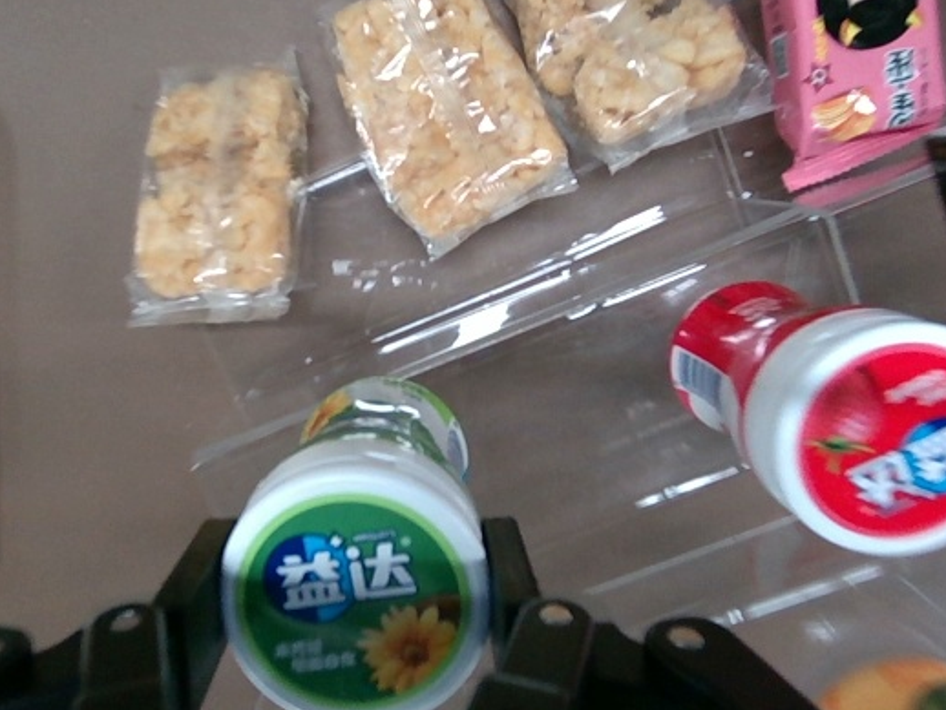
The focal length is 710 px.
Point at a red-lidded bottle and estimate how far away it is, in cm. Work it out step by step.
Location: (868, 433)
Opposite edges: (805, 524), (858, 306)
Apparent size = sqrt((858 - 805)^2 + (524 - 306)^2) = 224 px
Actual size ≈ 5.2 cm
Distance from the camera = focal length * actual size / apparent size = 710 * 5.2 / 224 = 16.5 cm
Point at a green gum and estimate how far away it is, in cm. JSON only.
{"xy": [351, 597], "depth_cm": 13.4}
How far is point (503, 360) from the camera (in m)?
0.328
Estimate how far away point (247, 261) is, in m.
0.271
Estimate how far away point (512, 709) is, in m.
0.078
